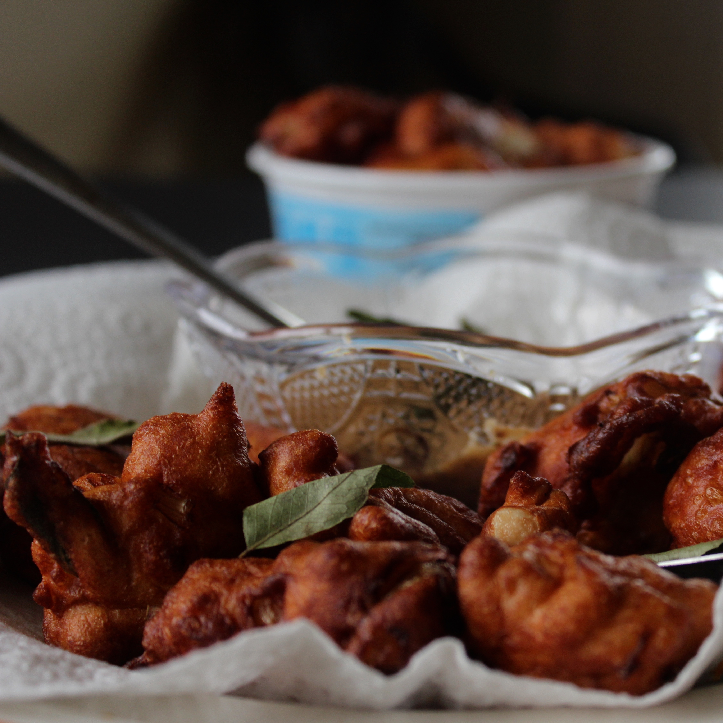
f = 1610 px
Need the deep fried fritter at (x=319, y=593)'s length.

4.6 centimeters

Of the plastic container at (x=450, y=340) and the deep fried fritter at (x=319, y=593), which sits deeper in the scene?

the plastic container

Can you measure the deep fried fritter at (x=319, y=593) to the green curry leaf at (x=313, y=505)?

2.3 centimeters

What's the distance from my viewpoint to the green curry leaf at (x=313, y=505)?

26.9 centimeters

